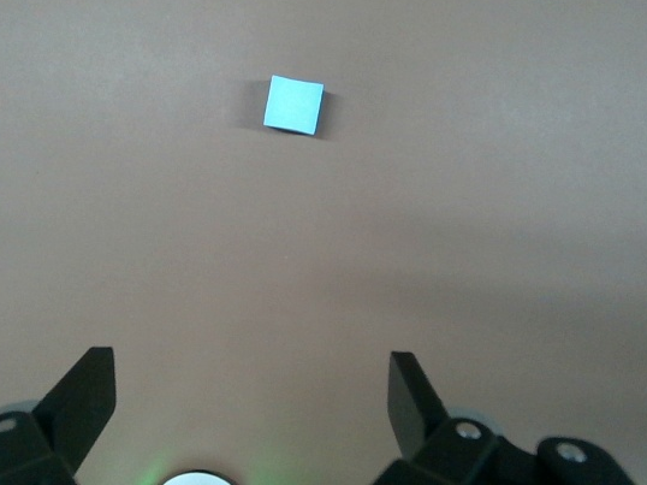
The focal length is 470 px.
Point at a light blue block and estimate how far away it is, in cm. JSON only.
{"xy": [292, 99], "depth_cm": 55.0}
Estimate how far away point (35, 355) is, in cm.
66.0
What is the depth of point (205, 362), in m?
0.658
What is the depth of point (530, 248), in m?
0.630
